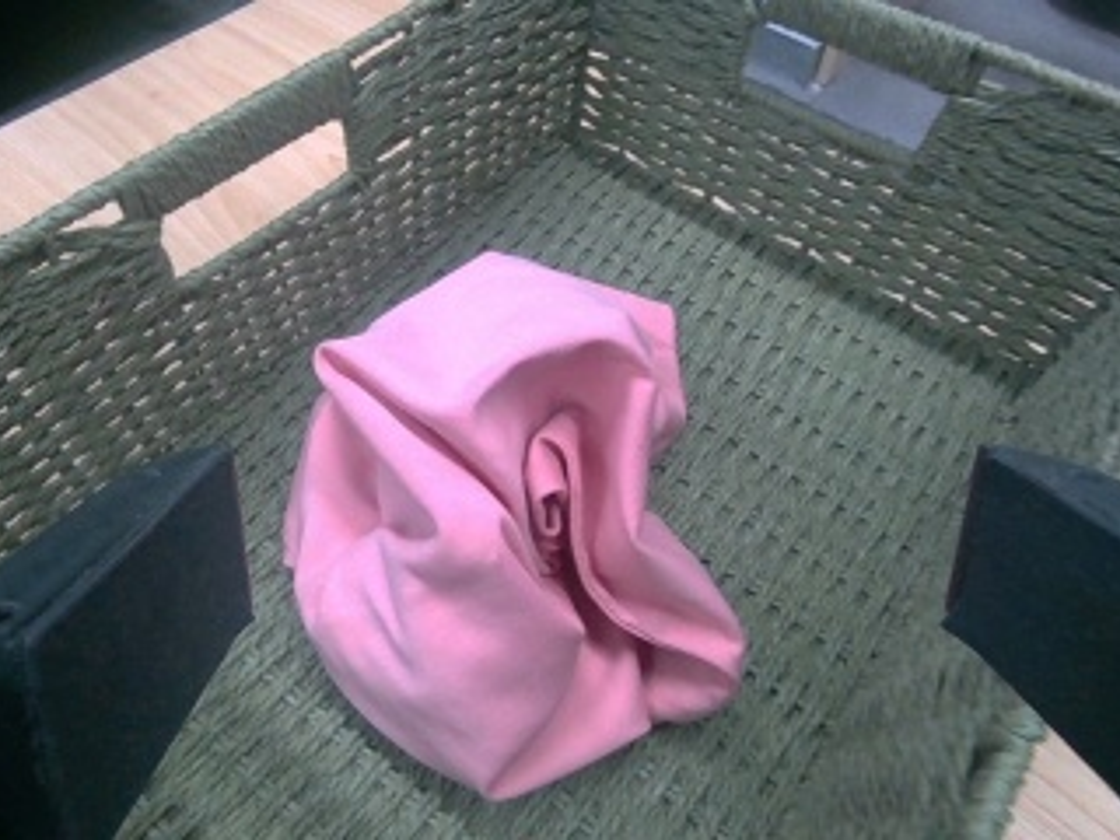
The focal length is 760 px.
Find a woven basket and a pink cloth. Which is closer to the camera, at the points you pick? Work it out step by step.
Woven basket: pixel (943, 299), depth ≈ 32.6 cm
Pink cloth: pixel (523, 624), depth ≈ 19.1 cm
Compare the depths: 19.1 < 32.6
Closer: pink cloth
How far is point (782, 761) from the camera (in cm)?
23.7
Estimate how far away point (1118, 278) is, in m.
0.270
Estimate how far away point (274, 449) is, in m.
0.298
